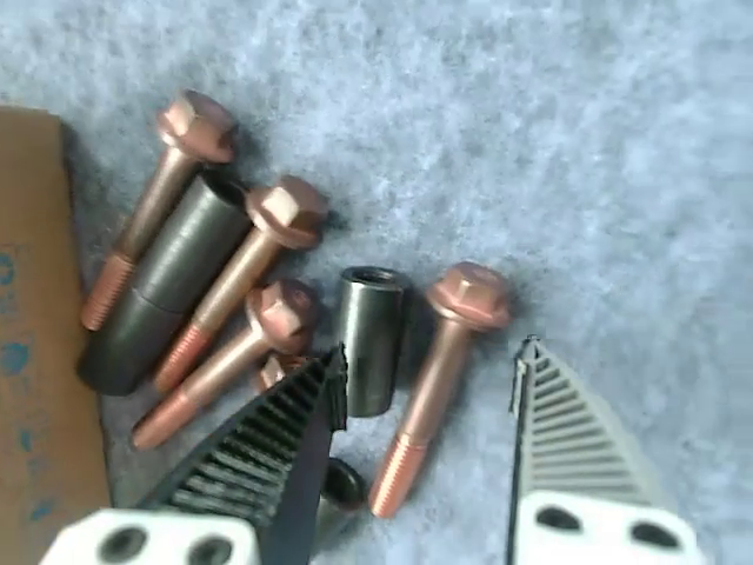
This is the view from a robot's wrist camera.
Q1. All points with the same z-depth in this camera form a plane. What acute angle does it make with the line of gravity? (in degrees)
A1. ~71°

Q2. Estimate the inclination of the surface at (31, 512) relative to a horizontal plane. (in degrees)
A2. ~90°

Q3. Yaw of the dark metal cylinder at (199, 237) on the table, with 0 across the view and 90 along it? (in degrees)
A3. ~50°

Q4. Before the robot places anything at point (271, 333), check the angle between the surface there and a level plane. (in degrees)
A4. ~13°

